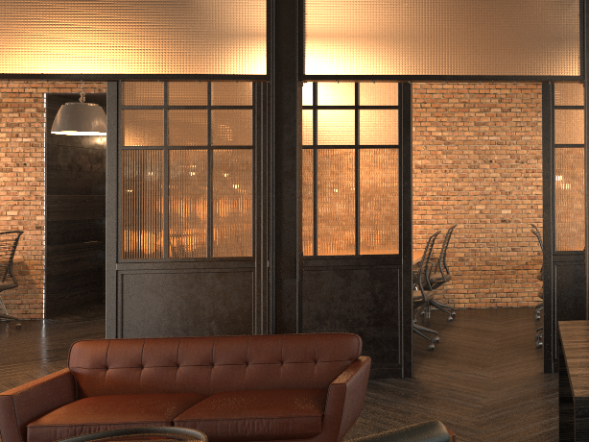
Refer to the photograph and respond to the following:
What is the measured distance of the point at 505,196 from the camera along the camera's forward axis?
381 inches

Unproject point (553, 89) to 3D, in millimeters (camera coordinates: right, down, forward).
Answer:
(1888, -1006, 5935)

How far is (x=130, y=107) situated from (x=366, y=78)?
86.6 inches

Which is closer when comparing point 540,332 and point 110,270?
point 110,270

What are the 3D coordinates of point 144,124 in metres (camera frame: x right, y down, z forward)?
(-1.04, -0.73, 6.80)

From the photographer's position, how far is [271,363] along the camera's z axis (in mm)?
4726

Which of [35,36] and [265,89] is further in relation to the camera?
[265,89]

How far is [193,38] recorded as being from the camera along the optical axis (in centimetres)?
556

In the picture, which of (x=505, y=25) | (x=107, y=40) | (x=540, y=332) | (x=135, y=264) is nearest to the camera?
(x=505, y=25)

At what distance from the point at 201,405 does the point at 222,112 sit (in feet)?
9.21

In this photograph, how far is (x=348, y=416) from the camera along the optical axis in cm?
431

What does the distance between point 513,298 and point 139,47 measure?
224 inches

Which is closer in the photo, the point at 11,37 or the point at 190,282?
the point at 11,37

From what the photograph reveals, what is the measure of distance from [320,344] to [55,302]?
7.25 m

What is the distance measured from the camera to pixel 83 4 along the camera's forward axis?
574 centimetres

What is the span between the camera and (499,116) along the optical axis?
968cm

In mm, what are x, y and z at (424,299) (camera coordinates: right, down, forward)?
(1099, 708, 7274)

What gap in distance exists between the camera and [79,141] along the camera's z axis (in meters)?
11.8

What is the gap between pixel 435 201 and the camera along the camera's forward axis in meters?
9.93

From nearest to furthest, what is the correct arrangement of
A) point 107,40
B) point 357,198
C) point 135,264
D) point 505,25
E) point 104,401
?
point 104,401 → point 505,25 → point 107,40 → point 357,198 → point 135,264

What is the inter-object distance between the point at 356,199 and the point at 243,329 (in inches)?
50.1

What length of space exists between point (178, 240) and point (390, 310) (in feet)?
5.40

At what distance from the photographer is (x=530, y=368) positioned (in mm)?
6218
